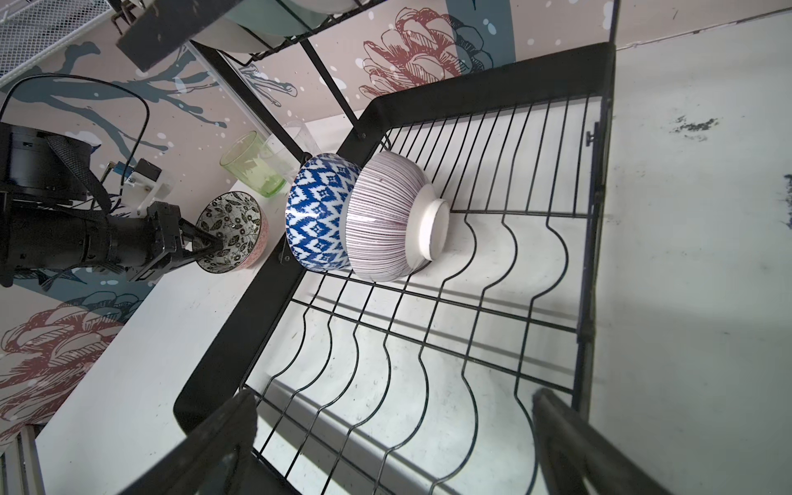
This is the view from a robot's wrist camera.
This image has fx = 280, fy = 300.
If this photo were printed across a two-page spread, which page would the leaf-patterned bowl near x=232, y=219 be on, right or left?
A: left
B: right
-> A
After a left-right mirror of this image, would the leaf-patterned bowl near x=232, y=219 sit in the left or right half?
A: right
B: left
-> A
